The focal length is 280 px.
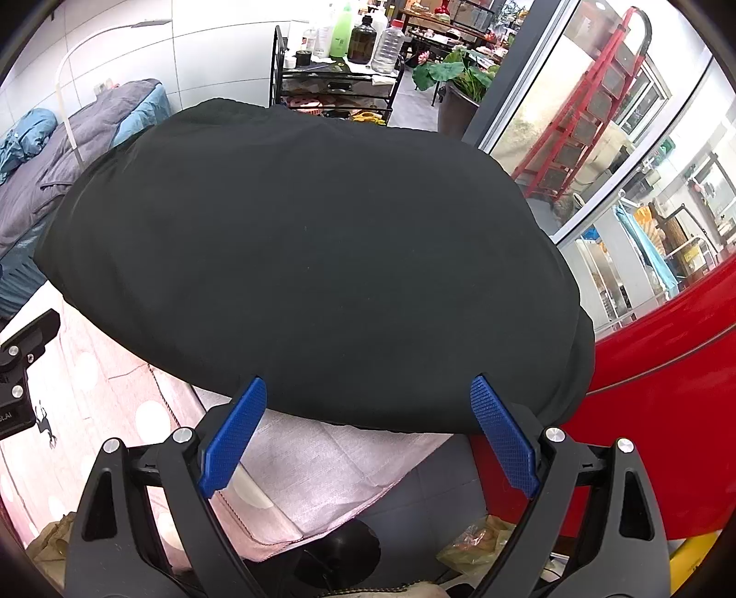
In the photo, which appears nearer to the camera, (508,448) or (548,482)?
(548,482)

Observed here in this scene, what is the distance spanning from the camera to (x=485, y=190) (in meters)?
0.221

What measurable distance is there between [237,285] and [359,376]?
9.0cm

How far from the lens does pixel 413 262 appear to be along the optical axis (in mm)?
180

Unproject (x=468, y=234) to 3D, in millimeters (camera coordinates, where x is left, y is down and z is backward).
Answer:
(-76, -47, -197)

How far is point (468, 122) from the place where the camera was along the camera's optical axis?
1571 millimetres

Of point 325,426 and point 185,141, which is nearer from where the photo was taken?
point 185,141

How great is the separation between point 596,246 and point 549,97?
0.908m

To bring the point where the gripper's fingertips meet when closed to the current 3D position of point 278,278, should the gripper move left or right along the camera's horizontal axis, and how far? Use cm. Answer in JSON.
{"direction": "left", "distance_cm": 5.3}

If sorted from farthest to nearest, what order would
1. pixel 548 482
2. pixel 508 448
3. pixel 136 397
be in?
1. pixel 136 397
2. pixel 508 448
3. pixel 548 482

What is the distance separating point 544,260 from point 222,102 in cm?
37.1

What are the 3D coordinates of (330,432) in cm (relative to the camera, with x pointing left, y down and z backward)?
(4.5, 17.0, -32.6)

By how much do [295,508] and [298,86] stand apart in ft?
2.838

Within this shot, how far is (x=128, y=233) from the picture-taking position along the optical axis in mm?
154

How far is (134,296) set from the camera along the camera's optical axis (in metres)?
0.144

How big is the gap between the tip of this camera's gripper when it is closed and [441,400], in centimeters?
6.3

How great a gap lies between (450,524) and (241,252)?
1183 millimetres

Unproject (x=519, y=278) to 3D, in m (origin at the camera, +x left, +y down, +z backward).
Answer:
(-0.116, -0.014, -0.193)

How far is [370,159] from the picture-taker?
204 millimetres

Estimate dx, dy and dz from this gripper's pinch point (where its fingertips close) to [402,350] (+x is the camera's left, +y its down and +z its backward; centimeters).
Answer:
(-2.0, -0.5, -3.5)

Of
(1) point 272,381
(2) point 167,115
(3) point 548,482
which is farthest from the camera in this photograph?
(2) point 167,115

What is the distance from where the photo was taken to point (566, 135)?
1254 mm

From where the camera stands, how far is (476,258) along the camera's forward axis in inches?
7.51

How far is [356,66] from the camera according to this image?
0.582 m

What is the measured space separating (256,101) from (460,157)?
1200 mm

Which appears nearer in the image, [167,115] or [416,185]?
[416,185]

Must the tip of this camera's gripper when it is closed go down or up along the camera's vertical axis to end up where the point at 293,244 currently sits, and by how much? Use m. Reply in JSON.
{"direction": "up", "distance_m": 0.069}
